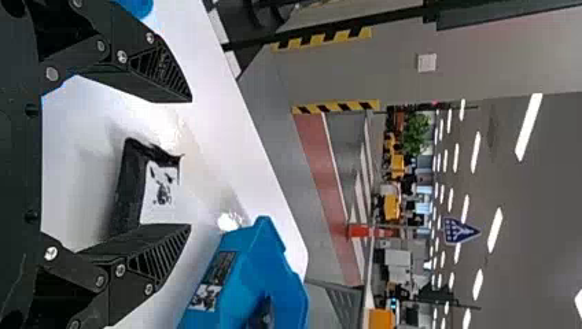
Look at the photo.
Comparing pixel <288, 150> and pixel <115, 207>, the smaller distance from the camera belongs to pixel <115, 207>.
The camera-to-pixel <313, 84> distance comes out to 2.54 m.
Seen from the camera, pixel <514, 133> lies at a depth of 4.81 m.
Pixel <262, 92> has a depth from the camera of 2.29 m.
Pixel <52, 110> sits 0.26 m from the camera.
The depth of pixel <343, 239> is 5.11 m.
